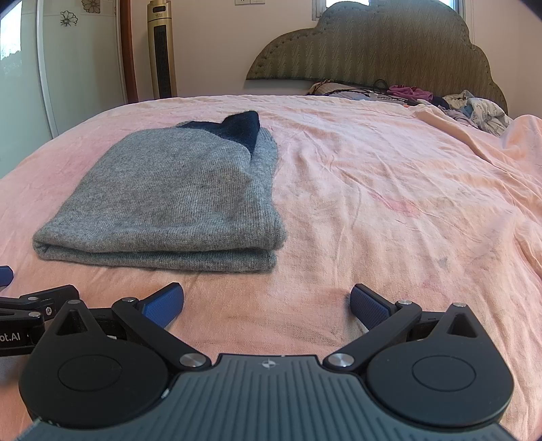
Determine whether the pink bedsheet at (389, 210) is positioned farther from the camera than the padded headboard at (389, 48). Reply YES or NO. NO
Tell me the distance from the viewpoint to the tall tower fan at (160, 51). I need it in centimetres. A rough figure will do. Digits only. 98
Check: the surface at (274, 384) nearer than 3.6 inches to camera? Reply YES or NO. YES
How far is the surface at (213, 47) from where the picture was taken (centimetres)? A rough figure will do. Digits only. 116
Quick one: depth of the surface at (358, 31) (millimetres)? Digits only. 1054
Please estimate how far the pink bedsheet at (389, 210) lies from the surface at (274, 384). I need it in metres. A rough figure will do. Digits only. 0.20
